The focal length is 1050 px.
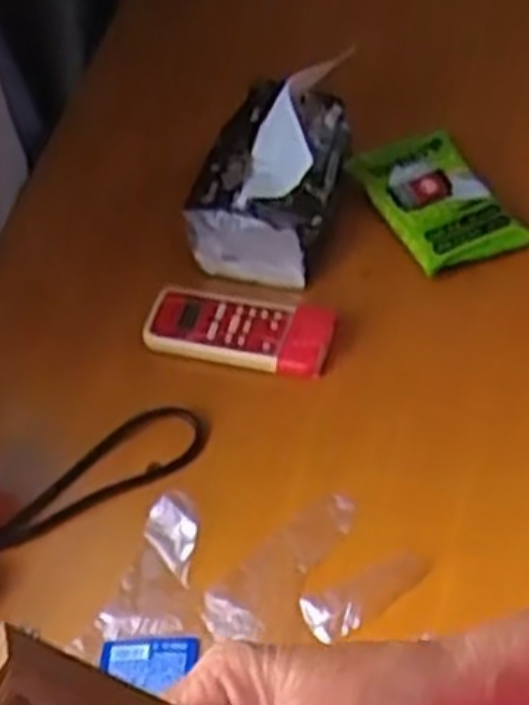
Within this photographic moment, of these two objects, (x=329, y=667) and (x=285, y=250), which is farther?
(x=285, y=250)

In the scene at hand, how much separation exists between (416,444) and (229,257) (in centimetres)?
20.9

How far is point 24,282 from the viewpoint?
2.904ft

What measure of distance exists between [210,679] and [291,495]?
38.7 cm

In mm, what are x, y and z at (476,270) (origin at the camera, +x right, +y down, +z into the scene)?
(161, -61, 802)

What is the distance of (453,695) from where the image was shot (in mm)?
307

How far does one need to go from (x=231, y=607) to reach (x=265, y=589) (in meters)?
0.02

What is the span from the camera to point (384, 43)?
134.4cm

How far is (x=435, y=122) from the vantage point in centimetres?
149.0

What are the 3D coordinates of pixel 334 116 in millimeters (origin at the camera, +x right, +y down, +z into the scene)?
(55, -178, 840)

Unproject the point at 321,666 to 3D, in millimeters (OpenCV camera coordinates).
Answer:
(17, 95, 310)

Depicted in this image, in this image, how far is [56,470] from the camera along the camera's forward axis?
75.6cm

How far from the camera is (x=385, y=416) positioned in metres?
0.72

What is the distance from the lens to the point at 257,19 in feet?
3.99

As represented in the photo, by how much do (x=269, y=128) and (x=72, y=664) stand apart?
0.55 metres

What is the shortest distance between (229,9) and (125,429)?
0.62m

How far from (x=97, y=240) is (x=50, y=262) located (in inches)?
2.48

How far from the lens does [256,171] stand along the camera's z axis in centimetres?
80.0

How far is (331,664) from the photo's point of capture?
1.016 feet
